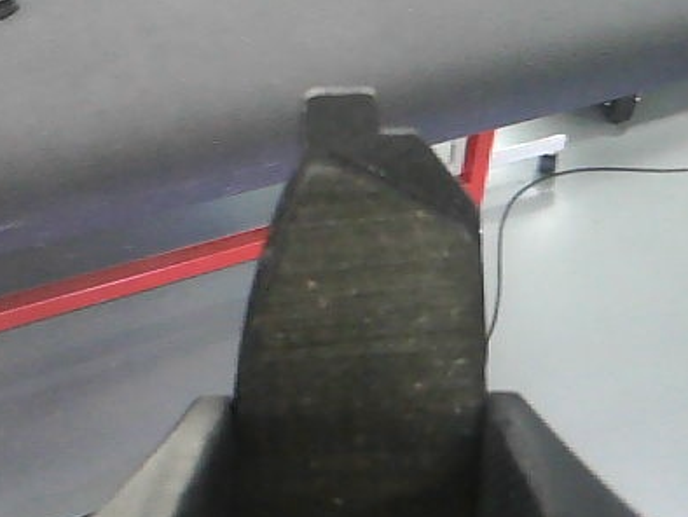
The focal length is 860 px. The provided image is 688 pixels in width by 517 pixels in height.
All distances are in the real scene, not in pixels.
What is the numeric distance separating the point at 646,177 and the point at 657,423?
31.19 inches

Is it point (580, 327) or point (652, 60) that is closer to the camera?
point (652, 60)

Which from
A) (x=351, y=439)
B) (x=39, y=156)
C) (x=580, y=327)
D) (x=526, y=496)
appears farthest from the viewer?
(x=580, y=327)

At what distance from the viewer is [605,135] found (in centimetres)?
225.7

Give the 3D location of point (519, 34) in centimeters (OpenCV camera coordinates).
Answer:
(16.5, -21.1, 80.2)

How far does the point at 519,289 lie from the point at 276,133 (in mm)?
1169

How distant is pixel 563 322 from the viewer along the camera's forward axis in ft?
5.60

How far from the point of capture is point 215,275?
177.6 cm

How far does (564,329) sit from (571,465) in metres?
1.65

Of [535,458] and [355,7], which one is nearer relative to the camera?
[535,458]

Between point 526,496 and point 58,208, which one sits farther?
point 58,208

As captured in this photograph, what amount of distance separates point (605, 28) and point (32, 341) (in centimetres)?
120.7

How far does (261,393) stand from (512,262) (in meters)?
1.77

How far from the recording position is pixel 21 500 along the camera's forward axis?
1361 millimetres

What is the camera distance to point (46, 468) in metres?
1.41

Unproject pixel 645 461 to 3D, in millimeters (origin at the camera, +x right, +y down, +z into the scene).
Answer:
(508, 344, 1459)

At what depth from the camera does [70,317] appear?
5.473ft

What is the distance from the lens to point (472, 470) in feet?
0.37

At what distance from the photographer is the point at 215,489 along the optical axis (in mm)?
105

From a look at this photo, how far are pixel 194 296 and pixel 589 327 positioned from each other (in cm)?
78.7

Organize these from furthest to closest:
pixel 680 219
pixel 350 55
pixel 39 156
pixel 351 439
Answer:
pixel 680 219 > pixel 350 55 > pixel 39 156 > pixel 351 439

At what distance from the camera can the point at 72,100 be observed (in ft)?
2.27

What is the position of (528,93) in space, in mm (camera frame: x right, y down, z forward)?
(170, -152, 788)
